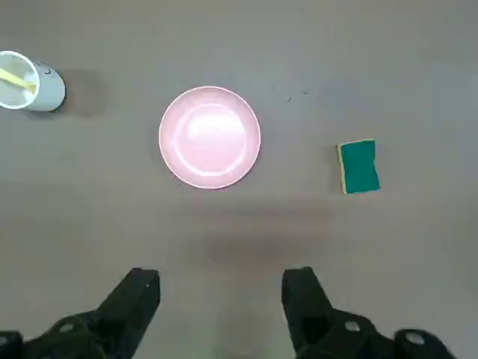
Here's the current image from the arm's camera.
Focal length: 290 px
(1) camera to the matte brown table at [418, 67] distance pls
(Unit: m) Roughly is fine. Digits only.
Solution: 0.56
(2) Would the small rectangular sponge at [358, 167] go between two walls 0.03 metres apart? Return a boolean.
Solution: false
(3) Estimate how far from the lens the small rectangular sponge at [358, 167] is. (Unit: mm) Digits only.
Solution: 568
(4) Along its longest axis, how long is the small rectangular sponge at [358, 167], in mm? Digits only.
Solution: 103
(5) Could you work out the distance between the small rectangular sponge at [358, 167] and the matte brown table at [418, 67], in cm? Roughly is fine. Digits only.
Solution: 23
